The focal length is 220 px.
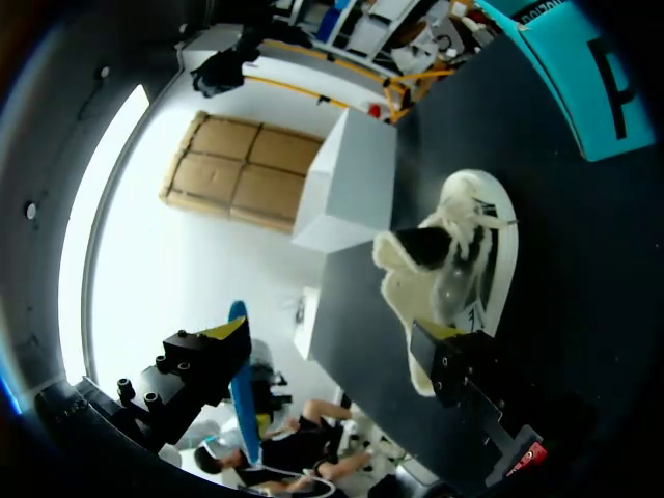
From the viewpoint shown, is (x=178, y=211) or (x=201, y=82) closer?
(x=201, y=82)

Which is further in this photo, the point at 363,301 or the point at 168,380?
the point at 363,301

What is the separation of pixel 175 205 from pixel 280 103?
1.301m

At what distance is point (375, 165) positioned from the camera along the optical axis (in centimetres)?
44.8

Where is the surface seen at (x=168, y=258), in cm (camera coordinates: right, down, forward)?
(-120.7, 9.3, 129.5)

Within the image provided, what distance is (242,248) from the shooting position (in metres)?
1.499

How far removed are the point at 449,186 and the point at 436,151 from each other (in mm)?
153

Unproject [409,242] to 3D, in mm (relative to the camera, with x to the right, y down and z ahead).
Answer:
(63, -3, 173)

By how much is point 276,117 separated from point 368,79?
3.405ft

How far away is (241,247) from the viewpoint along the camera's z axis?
1496 mm

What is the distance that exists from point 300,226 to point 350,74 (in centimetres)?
192.6

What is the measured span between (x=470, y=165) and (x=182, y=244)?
5.577ft

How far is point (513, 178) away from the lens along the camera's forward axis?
18.4 centimetres

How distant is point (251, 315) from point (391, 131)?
1.462m

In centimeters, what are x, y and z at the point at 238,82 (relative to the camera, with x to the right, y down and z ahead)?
(-59.2, -102.8, 100.4)

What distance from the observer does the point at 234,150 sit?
4.637ft

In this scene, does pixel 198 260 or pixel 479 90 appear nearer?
pixel 479 90

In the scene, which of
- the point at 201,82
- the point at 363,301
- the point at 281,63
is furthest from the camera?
the point at 281,63

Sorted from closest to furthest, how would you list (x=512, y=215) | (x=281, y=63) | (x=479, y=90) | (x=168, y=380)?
(x=168, y=380) < (x=512, y=215) < (x=479, y=90) < (x=281, y=63)

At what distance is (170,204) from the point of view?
129.5cm

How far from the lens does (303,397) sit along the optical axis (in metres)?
1.509

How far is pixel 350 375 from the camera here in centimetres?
42.4

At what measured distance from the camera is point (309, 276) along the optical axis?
162.9 cm
